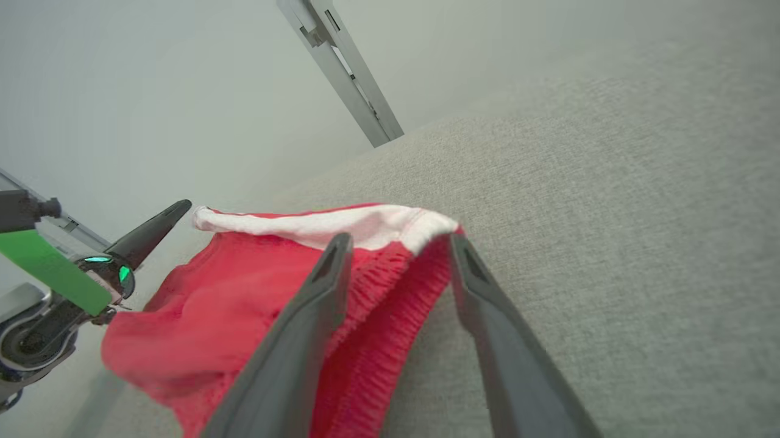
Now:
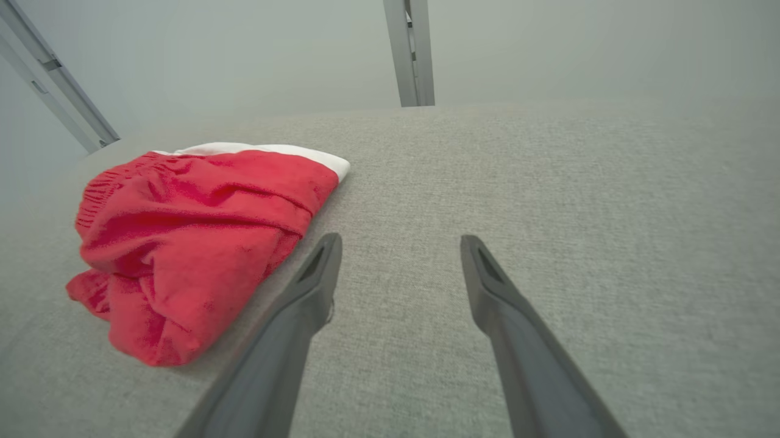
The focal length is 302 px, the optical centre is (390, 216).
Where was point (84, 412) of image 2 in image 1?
out of view
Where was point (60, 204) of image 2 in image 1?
[75, 367]
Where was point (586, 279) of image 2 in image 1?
[562, 325]
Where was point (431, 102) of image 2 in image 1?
[401, 133]
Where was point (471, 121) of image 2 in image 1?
[414, 150]
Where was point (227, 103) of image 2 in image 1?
[222, 205]
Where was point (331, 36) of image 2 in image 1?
[286, 112]
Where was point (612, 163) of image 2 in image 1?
[567, 146]
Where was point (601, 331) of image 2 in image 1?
[597, 408]
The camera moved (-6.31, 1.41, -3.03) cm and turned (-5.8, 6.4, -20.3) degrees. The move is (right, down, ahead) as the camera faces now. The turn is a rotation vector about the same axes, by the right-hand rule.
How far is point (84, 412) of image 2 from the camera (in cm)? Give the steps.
Match in image 1: out of view, so can't triangulate
Depth by eye ≈ 15.0 cm
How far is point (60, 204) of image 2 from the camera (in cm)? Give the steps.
Match in image 1: (75, 367)
Lens distortion: too large to triangulate
Depth by eye ≈ 33.3 cm
